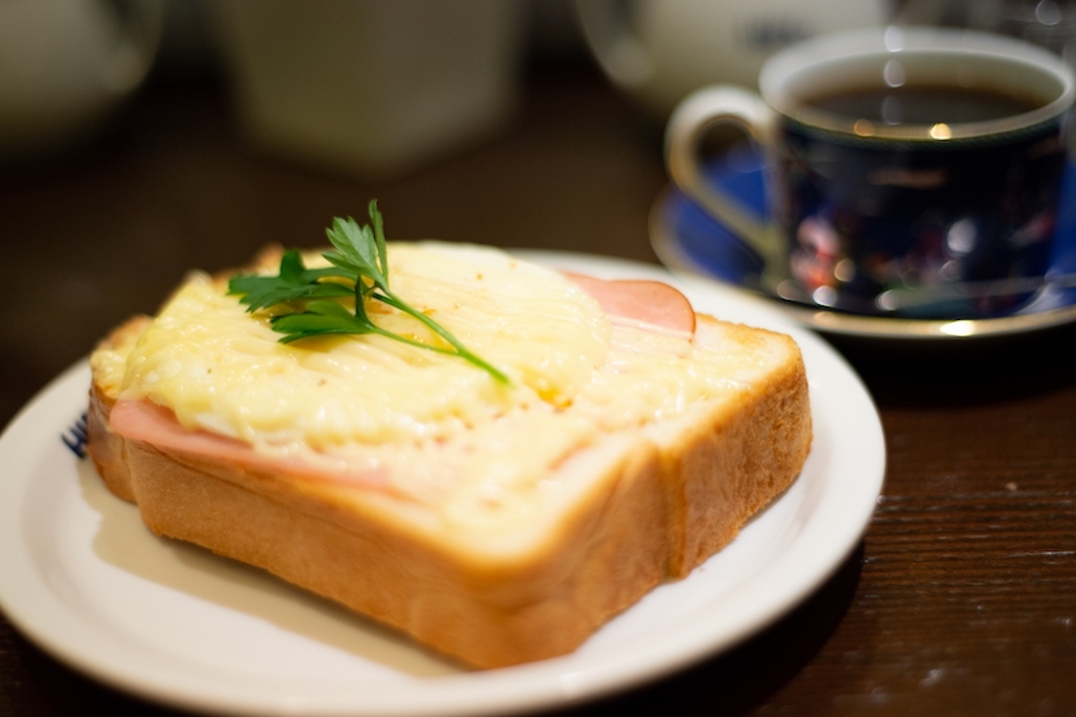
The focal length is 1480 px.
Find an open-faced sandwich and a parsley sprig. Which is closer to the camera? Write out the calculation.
Open-faced sandwich: pixel (449, 435), depth ≈ 30.0 cm
Parsley sprig: pixel (339, 284), depth ≈ 34.0 cm
Depths: 30.0 < 34.0
Closer: open-faced sandwich
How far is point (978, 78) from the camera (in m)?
0.423
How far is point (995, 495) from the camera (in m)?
0.340
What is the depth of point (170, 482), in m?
0.322
